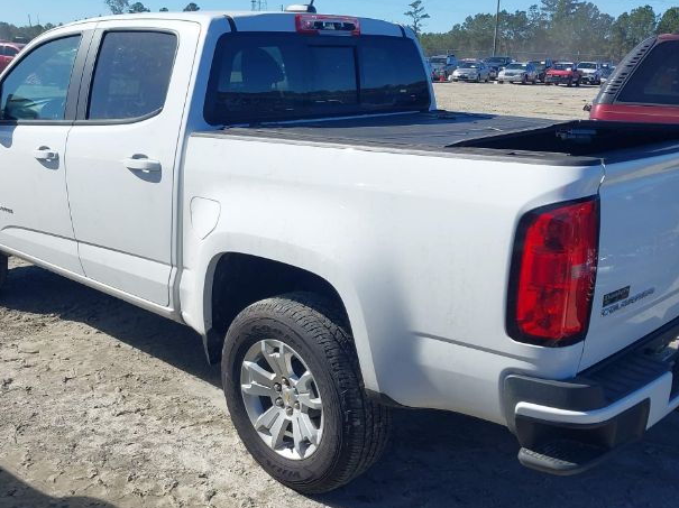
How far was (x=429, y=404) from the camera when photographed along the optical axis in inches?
111

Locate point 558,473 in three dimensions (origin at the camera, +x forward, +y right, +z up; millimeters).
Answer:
(2446, 709, -712)

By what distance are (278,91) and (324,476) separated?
2015 mm

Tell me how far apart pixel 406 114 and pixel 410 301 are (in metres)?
2.38

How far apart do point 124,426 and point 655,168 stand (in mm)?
2792

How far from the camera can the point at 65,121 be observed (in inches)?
170

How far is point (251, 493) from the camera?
332 centimetres

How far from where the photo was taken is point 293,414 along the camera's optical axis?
327 cm

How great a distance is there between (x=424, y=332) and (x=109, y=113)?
2323mm

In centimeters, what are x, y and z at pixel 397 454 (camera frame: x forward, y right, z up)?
(364, 28, -97)

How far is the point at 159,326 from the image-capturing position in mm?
5240

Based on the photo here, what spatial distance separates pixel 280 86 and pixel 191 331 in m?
1.93

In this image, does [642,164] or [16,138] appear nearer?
[642,164]

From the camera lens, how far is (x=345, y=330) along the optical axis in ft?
9.94

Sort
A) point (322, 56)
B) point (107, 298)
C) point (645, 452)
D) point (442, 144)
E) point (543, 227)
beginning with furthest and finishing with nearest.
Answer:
1. point (107, 298)
2. point (322, 56)
3. point (645, 452)
4. point (442, 144)
5. point (543, 227)

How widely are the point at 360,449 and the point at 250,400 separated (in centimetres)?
65

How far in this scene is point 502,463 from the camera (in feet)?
11.7

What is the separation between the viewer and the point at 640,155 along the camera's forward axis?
258 cm

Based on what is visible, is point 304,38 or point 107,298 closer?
point 304,38

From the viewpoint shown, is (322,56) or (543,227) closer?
(543,227)

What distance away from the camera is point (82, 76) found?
4.30 meters

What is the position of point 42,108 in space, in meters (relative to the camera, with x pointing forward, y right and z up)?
(4.62, -1.78, 0.87)

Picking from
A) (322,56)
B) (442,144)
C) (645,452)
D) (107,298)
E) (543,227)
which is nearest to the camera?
(543,227)
